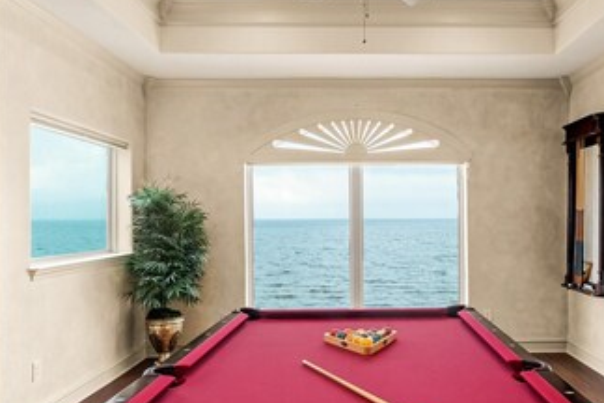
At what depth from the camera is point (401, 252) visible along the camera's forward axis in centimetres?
600

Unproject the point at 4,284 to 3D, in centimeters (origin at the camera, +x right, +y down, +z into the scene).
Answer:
(-160, 47, 337)

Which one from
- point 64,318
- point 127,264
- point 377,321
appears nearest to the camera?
point 377,321

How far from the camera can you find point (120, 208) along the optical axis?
4.93m

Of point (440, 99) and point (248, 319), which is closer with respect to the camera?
point (248, 319)

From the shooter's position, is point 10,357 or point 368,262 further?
point 368,262

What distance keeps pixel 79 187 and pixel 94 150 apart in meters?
0.37

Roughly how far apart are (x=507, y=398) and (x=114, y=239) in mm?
3946

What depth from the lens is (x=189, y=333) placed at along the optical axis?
17.0ft

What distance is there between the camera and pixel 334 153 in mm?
5152

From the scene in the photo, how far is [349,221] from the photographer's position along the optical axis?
5243 mm

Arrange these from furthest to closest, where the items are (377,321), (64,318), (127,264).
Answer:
1. (127,264)
2. (64,318)
3. (377,321)

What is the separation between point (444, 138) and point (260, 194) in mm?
1781

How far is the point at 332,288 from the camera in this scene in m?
5.85

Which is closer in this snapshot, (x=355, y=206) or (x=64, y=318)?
(x=64, y=318)

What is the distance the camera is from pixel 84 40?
13.9ft

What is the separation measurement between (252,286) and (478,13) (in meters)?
3.01

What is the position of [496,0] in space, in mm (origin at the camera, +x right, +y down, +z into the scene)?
(1475, -1502, 4174)

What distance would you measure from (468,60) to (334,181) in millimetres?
1671

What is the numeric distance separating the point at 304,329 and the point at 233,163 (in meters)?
2.62

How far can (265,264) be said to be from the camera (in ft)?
18.4

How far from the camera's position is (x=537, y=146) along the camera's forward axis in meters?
4.91

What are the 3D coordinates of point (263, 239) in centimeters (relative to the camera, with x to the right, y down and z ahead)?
(-33, 37, 548)
